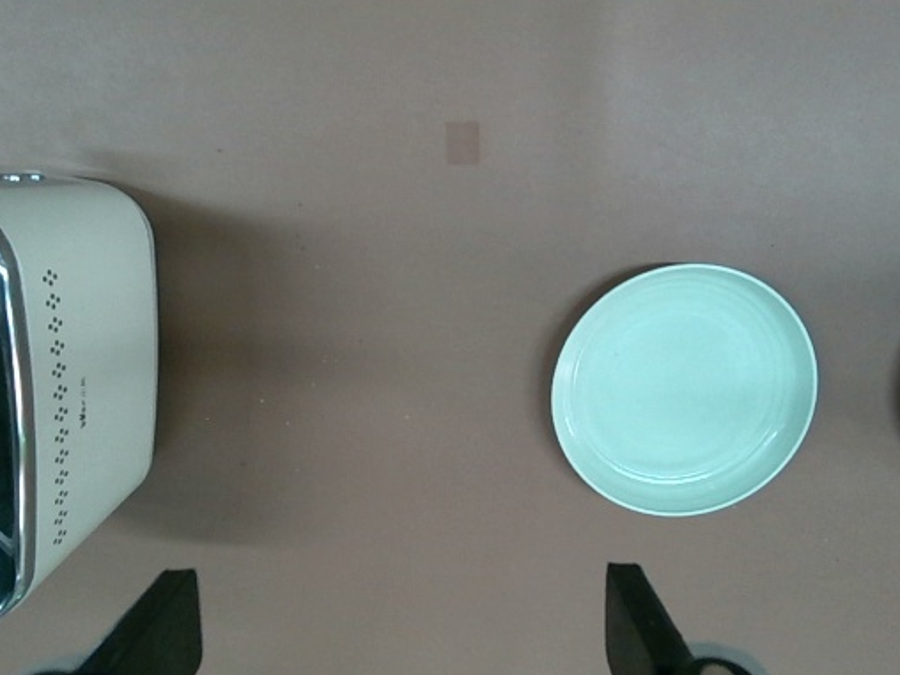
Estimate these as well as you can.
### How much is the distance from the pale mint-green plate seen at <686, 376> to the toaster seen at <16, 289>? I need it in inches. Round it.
18 inches

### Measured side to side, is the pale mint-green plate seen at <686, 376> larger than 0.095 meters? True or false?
true

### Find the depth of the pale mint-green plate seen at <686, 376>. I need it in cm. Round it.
53 centimeters

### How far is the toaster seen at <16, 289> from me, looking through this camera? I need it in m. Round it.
0.35 meters

